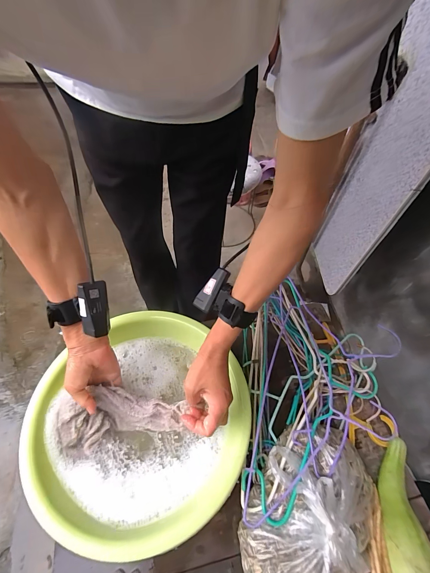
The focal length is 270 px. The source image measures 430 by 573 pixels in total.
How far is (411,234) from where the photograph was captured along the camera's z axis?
78.2 centimetres

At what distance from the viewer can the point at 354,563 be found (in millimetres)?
337

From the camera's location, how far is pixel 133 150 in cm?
51.6

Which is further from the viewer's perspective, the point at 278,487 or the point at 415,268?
the point at 415,268

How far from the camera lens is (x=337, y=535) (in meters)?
0.340

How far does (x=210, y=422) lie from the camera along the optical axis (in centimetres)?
35.5

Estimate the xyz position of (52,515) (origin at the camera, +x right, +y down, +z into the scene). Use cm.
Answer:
(-21.3, 30.1, 34.9)

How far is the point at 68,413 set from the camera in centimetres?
41.3

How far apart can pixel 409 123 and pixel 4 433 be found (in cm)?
152.3

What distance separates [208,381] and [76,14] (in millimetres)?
381

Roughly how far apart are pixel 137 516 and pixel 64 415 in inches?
7.06

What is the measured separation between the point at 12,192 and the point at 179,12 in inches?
9.05

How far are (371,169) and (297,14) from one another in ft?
1.925

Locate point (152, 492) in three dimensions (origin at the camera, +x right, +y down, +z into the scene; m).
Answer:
(-0.093, 0.305, 0.394)

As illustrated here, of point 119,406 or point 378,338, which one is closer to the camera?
point 119,406

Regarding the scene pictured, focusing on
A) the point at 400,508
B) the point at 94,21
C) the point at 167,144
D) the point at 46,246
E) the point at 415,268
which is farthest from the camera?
the point at 415,268

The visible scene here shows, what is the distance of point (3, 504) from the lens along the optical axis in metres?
0.864

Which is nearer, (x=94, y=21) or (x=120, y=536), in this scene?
(x=94, y=21)

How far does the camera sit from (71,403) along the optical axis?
0.419 meters

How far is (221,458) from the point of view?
43.1 cm

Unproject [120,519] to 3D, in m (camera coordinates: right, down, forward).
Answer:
(-0.131, 0.324, 0.370)

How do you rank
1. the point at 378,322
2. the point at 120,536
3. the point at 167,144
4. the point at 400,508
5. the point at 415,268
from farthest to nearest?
the point at 378,322
the point at 415,268
the point at 167,144
the point at 400,508
the point at 120,536

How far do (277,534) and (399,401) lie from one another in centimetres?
62.6
